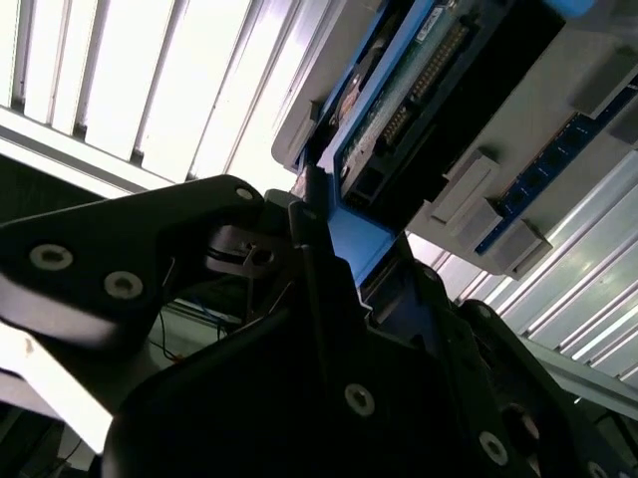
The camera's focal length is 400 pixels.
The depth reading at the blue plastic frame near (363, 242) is 13 cm.
